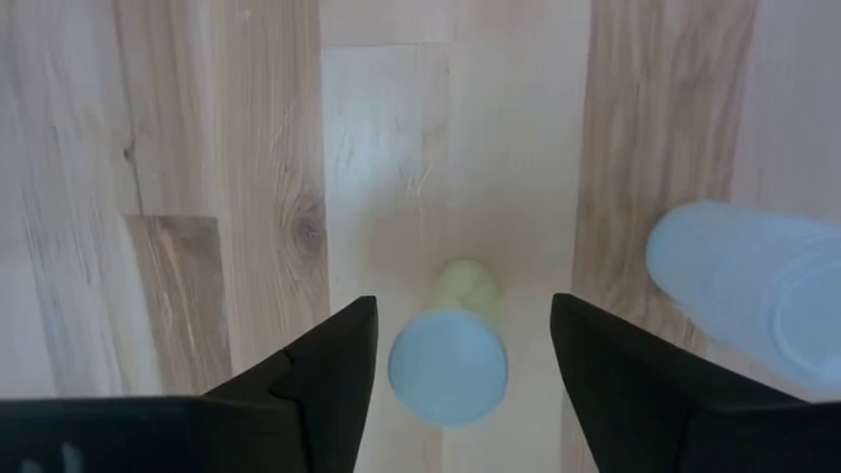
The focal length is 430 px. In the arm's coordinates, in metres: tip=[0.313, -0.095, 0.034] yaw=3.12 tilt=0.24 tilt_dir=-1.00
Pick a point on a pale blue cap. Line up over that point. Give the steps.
Pale blue cap: at (448, 355)
Where the gripper would land: (463, 315)
Offset right in the image ≈ -0.002 m
Offset up in the image ≈ -0.002 m
Image right, in the arm's axes = (cos(yaw), sin(yaw)) = (cos(3.12), sin(3.12)) = (-1.000, 0.022)
Image up, in the arm's axes = (-sin(yaw), cos(yaw)) = (-0.022, -1.000)
Move = offset right · image right + offset up · image up = -0.002 · (-1.000, 0.022) + (-0.002) · (-0.022, -1.000) = (0.002, 0.002) m
Goal = tip + move = (0.313, -0.095) + (0.002, 0.002) = (0.315, -0.093) m
Distance to move = √(0.002² + 0.002²) = 0.003 m
Already lined up (within 0.02 m)? 0.003 < 0.02, so yes
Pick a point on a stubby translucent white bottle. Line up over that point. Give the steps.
Stubby translucent white bottle: at (756, 296)
Where the gripper would land: (463, 315)
Offset right in the image ≈ 0.060 m
Offset up in the image ≈ 0.011 m
Image right, in the arm's axes = (cos(yaw), sin(yaw)) = (cos(3.12), sin(3.12)) = (-1.000, 0.022)
Image up, in the arm's axes = (-sin(yaw), cos(yaw)) = (-0.022, -1.000)
Move = offset right · image right + offset up · image up = 0.060 · (-1.000, 0.022) + 0.011 · (-0.022, -1.000) = (-0.060, -0.010) m
Goal = tip + move = (0.313, -0.095) + (-0.060, -0.010) = (0.253, -0.105) m
Distance to move = √((-0.060)² + (-0.010)²) = 0.061 m
Already lined up (within 0.02 m)? 0.061 ≥ 0.02, so no
